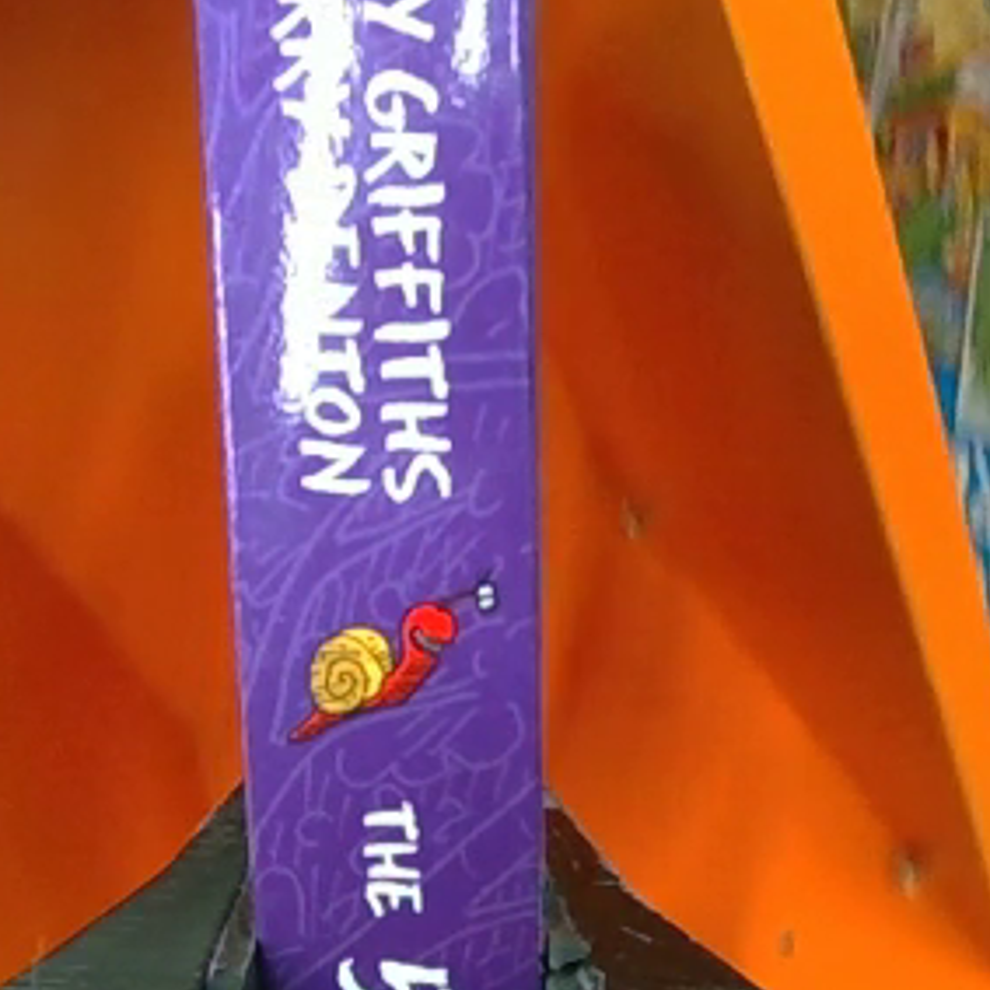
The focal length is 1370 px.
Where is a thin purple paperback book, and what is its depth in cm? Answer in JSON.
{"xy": [376, 495], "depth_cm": 8.6}
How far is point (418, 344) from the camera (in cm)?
8.4
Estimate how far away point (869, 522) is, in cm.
20.0
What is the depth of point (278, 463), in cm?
8.6
